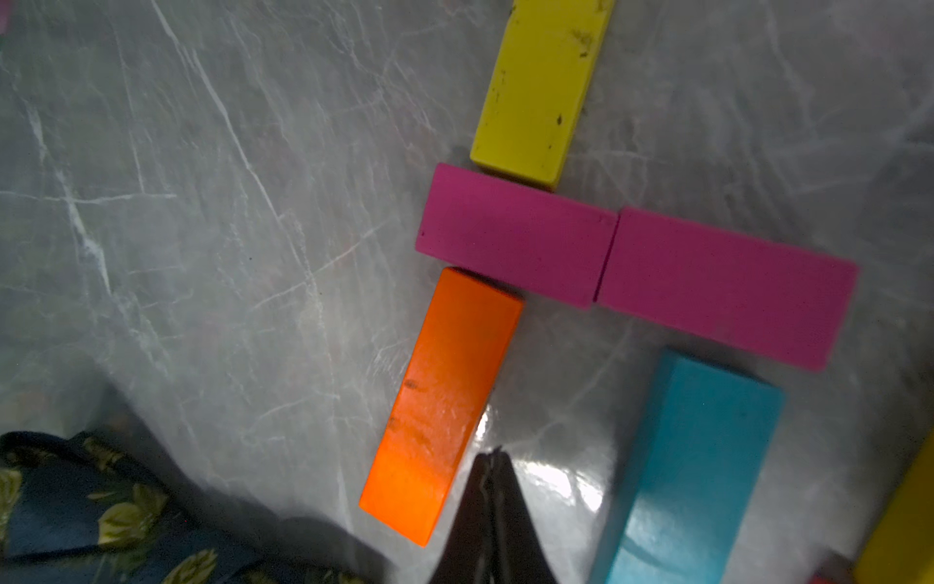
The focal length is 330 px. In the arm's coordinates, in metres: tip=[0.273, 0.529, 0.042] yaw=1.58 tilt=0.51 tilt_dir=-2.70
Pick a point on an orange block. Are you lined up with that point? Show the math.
Orange block: pixel (444, 399)
Spot straight below the gripper: (496, 433)
Error right in the image ≈ -0.015 m
Error up in the image ≈ 0.015 m
Image right, in the arm's axes = (cos(yaw), sin(yaw)) = (cos(1.58), sin(1.58)) = (-0.009, 1.000)
Image up, in the arm's axes = (-sin(yaw), cos(yaw)) = (-1.000, -0.009)
Move = error right × image right + error up × image up = -0.015 × (-0.009, 1.000) + 0.015 × (-1.000, -0.009) = (-0.015, -0.015) m
Goal = tip + move = (0.273, 0.529) + (-0.015, -0.015) = (0.258, 0.514) m
Distance to move = √((-0.015)² + (-0.015)²) = 0.021 m
Lined up (within 0.02 m)? 0.021 ≥ 0.02, so no
